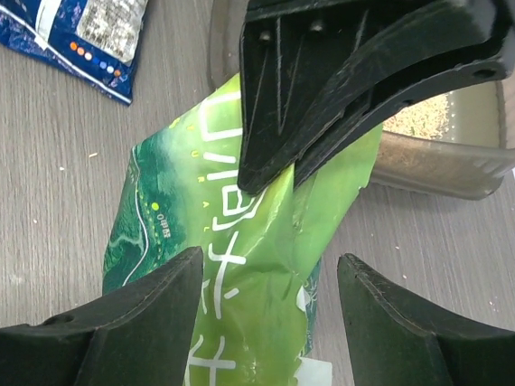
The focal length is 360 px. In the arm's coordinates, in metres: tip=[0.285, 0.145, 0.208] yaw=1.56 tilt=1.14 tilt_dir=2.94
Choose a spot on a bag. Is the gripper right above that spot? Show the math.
Bag: at (247, 235)
Where the gripper would land: (260, 261)
Error right in the picture ~ -0.005 m
Error up in the picture ~ 0.012 m
Picture right, in the arm's axes = (cos(yaw), sin(yaw)) = (cos(1.56), sin(1.56)) = (0.011, 1.000)
Picture up, in the arm's axes = (-sin(yaw), cos(yaw)) = (-1.000, 0.011)
Move = error right * picture right + error up * picture up = -0.005 * (0.011, 1.000) + 0.012 * (-1.000, 0.011) = (-0.012, -0.005) m
Target = tip + move = (0.285, 0.145) + (-0.012, -0.005) = (0.273, 0.140) m
Distance to move = sqrt((-0.012)**2 + (-0.005)**2) = 0.013 m
Lined up (within 0.02 m)? 0.013 < 0.02, so yes
